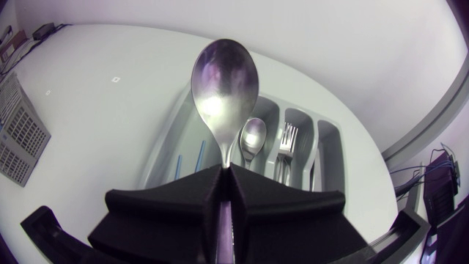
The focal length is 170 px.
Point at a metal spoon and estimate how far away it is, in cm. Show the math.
Location: (225, 80)
Endpoints: (199, 114), (258, 87)
Size in pixels = √((258 − 199)² + (114 − 87)²) = 65 px
True size ≈ 3.8 cm
Depth = focal length × true size / size in pixels = 170 × 3.8 / 65 = 9.9 cm
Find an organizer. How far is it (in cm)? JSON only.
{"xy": [318, 164], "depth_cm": 26.9}
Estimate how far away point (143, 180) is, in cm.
15.9
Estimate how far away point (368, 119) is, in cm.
51.5
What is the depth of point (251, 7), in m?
0.368
